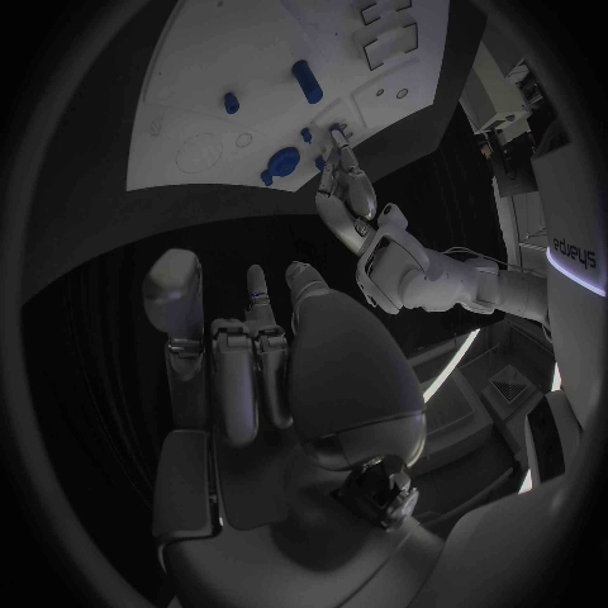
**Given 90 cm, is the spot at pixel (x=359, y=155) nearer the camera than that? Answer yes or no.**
yes

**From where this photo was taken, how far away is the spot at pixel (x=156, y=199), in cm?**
about 18.5 cm

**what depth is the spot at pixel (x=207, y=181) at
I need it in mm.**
about 222 mm

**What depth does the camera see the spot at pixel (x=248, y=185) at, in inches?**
about 11.9 in

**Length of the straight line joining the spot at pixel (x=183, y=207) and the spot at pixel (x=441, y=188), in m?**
about 1.628 m

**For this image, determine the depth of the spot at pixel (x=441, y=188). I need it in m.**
about 0.957 m

